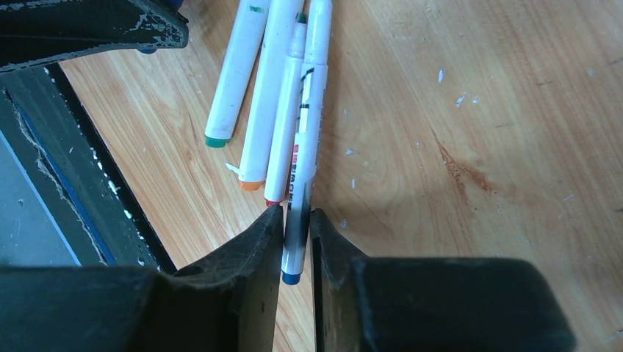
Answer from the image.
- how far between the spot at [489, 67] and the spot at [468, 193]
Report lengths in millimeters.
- I get 44 mm.
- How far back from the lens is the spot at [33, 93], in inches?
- The camera is 9.7 in from the spot at [33, 93].
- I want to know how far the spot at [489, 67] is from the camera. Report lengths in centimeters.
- Close to 10.1 cm.
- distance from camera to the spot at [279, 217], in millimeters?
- Close to 134 mm.
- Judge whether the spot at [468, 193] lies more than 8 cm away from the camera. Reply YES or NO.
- YES.
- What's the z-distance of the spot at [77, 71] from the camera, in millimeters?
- It's 210 mm away.
